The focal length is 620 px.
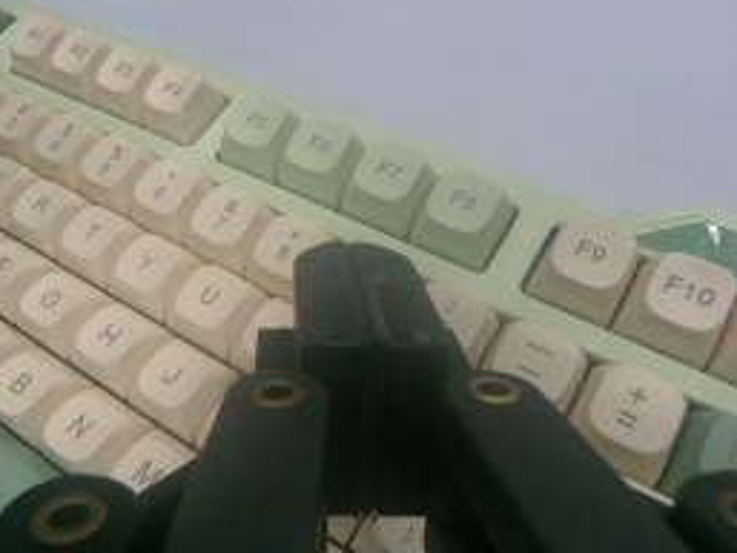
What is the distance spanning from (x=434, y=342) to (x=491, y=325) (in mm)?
50

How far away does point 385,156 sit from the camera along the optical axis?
0.476ft

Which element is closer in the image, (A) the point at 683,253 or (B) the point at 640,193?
(A) the point at 683,253

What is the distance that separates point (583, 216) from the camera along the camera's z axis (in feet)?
0.436

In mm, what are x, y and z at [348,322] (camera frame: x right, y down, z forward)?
(-3, 6, 82)

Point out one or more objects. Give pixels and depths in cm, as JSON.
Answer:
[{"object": "keyboard", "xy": [127, 244], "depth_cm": 14.5}]

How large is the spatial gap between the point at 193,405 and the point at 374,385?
0.187 feet

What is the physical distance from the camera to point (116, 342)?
129mm

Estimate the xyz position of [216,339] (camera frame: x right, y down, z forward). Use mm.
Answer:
(-33, 14, 131)

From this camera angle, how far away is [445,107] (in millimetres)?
213

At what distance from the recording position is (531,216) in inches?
5.75

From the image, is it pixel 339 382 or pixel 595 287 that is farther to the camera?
pixel 595 287

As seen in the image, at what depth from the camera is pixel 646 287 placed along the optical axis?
4.91 inches

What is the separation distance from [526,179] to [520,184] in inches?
1.81

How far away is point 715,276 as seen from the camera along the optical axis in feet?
0.407

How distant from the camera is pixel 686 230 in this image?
0.462 feet

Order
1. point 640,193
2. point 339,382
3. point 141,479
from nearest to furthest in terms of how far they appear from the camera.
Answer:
point 339,382 < point 141,479 < point 640,193

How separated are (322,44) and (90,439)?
0.171m
